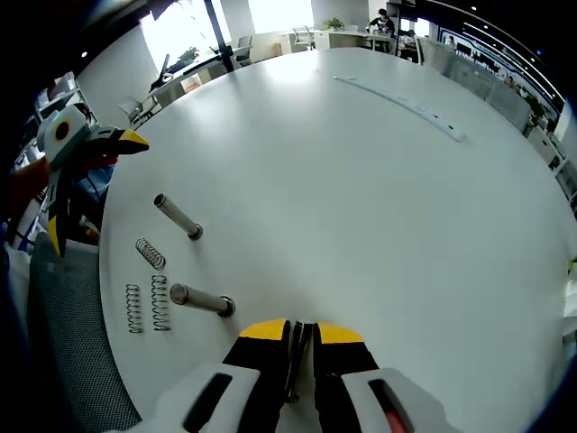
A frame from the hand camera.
> Who is nearer to the camera, the surface at x=200, y=131 or the surface at x=371, y=208?
surface at x=371, y=208
> So how far away from us is the surface at x=358, y=223 in this picture? I need it in cm. Round it. Leave out the unit.
15
> Depth of the surface at x=317, y=81 from the viewer? I need it in cm. Round it. Leave out the unit.
32
